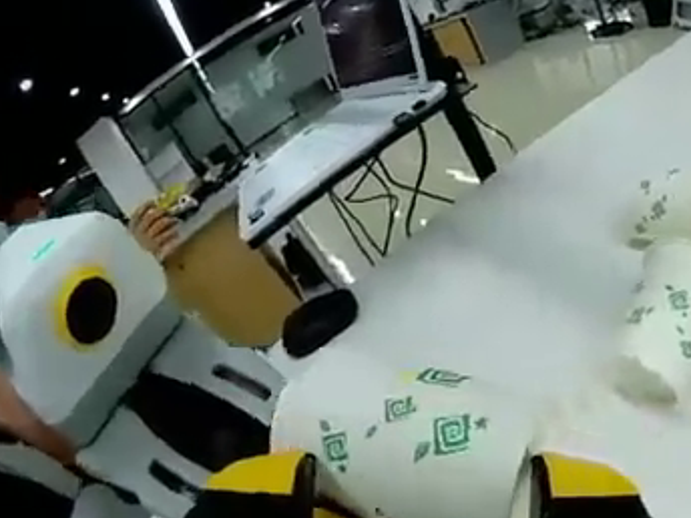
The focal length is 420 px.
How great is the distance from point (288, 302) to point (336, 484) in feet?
5.792

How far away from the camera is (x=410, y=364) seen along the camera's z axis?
353 mm

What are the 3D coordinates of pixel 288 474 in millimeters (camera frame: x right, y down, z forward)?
(-15, 51, 90)

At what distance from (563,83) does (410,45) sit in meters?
2.887

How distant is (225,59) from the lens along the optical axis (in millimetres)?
5148

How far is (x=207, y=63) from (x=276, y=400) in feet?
19.513

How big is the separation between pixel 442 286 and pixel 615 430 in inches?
9.30

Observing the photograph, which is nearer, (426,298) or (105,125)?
(426,298)

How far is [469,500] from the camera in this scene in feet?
0.335

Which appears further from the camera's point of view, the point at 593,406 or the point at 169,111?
the point at 169,111

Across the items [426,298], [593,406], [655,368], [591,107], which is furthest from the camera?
[591,107]

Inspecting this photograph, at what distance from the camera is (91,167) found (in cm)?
522.1

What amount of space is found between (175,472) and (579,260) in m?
0.340

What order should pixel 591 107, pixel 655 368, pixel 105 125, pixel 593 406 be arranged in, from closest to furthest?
pixel 655 368 → pixel 593 406 → pixel 591 107 → pixel 105 125

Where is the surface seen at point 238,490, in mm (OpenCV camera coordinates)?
(-25, 50, 80)

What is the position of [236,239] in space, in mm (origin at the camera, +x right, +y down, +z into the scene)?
(-464, -78, 1739)

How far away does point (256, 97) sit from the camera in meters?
5.361

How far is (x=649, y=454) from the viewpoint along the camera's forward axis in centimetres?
17.2

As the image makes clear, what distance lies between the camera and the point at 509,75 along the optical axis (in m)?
3.447

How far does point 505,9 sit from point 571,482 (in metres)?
5.068

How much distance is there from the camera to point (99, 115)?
200.10 inches

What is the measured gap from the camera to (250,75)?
5.276 metres

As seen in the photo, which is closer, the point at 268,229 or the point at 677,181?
the point at 677,181
